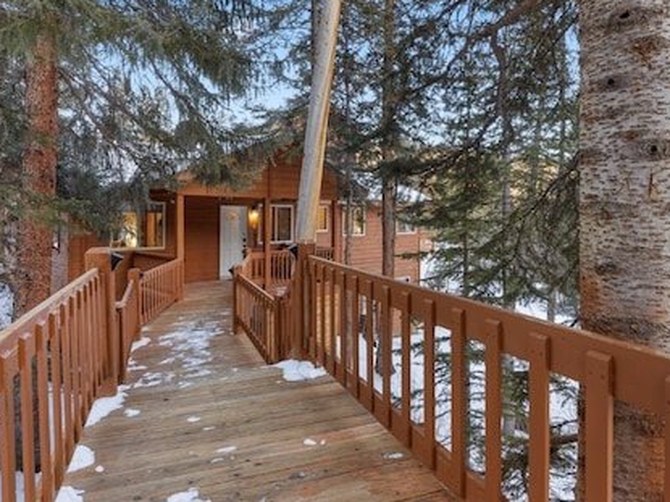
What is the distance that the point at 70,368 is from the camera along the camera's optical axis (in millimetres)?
2511

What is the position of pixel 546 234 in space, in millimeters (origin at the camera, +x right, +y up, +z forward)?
(1848, 149, 4131)

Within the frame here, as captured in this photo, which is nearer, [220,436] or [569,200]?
[220,436]

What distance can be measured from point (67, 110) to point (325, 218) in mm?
8796

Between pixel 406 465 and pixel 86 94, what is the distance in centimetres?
695

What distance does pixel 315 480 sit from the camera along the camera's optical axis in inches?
95.6

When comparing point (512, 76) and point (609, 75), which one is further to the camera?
point (512, 76)

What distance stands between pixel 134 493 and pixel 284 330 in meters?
2.76

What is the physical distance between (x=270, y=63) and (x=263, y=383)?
7065 millimetres

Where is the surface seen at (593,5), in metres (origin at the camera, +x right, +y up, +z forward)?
(1.15, 1.09, 2.05)

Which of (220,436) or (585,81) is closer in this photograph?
(585,81)

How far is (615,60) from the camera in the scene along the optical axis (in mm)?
1983

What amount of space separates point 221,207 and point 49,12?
1077 cm

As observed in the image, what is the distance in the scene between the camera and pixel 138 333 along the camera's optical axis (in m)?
7.11

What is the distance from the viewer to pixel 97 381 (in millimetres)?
3471

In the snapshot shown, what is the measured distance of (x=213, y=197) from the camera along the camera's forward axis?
13.5 meters

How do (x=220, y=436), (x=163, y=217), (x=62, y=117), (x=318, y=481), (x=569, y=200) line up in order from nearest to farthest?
(x=318, y=481) → (x=220, y=436) → (x=569, y=200) → (x=62, y=117) → (x=163, y=217)

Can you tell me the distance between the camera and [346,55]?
9.59 metres

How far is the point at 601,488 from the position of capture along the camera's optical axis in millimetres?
1517

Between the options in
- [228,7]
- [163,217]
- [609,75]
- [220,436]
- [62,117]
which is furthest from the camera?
[163,217]

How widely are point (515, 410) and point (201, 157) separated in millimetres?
5887

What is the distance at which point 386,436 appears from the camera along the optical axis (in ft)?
9.43

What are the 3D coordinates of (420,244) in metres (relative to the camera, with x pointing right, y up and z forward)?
(3.55, 0.31, 19.63)
